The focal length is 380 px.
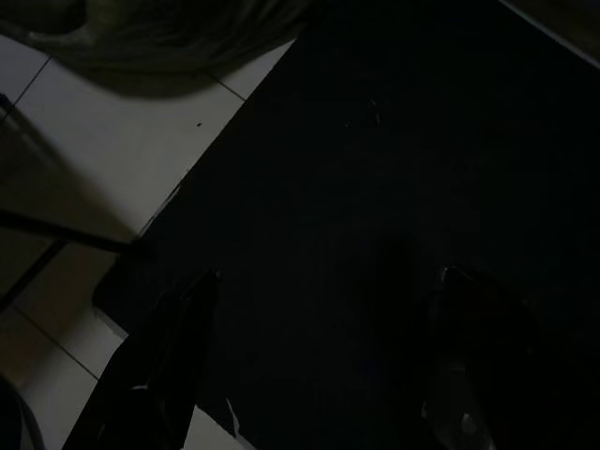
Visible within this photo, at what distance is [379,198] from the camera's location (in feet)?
2.174

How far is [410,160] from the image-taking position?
66.5 centimetres

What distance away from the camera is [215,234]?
67.7 centimetres

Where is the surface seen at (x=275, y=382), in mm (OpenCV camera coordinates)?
(-47, 267, 644)

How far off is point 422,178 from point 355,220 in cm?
13.7

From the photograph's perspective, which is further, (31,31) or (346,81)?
(346,81)

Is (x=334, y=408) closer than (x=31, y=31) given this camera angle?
No

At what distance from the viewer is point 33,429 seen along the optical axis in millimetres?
676

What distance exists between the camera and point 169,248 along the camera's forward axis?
68.0 cm

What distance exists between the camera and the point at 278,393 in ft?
2.108

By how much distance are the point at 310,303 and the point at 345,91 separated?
38.0 cm

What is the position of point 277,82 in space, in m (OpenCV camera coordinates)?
(-0.046, -0.258, 0.696)

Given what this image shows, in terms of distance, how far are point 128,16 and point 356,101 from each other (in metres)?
0.380

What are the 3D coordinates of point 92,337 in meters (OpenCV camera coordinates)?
(-0.375, 0.201, 0.676)

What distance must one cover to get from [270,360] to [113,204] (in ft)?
1.323

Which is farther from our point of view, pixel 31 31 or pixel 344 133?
pixel 344 133

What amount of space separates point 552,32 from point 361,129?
0.377 metres

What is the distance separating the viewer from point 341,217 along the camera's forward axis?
0.663m

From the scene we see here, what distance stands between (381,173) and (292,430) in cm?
46.0

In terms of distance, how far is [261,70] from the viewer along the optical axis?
0.704 meters

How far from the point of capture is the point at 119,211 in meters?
0.705
